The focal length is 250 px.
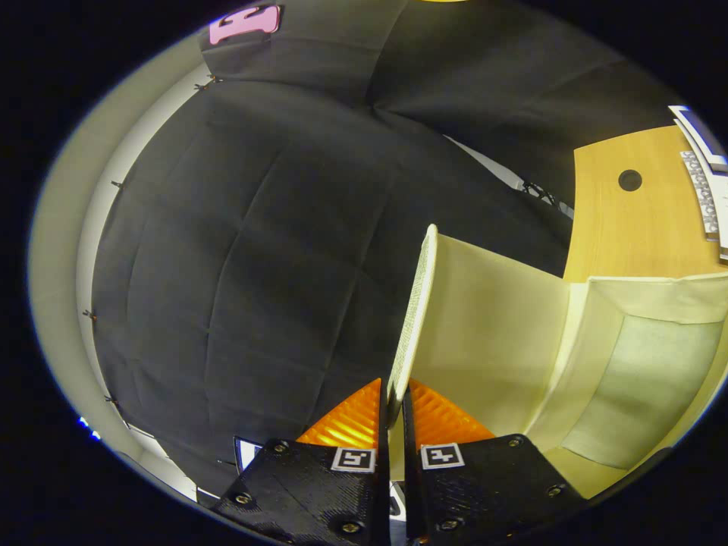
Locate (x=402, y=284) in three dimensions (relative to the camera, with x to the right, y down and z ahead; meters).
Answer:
(0.108, 0.038, 0.697)

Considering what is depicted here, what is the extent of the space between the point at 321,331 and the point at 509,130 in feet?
2.756

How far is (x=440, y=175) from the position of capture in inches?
26.68

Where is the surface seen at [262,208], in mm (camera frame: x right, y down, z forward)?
(-288, -209, 640)

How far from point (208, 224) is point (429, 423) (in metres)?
0.760

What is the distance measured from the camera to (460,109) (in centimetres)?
50.1

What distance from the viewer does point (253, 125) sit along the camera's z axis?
0.599 m

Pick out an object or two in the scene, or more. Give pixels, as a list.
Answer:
- storage box lid (414, 311)

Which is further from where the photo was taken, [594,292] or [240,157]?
[240,157]

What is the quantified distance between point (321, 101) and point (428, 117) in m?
0.343

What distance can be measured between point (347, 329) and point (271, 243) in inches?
13.66

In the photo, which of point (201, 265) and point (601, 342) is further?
point (201, 265)

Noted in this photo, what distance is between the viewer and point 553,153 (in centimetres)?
46.8

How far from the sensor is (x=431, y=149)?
2.182ft

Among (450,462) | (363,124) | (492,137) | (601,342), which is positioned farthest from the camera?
(363,124)

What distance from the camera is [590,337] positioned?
165 mm

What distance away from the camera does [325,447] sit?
0.067 meters

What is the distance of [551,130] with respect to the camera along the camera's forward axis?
383 mm
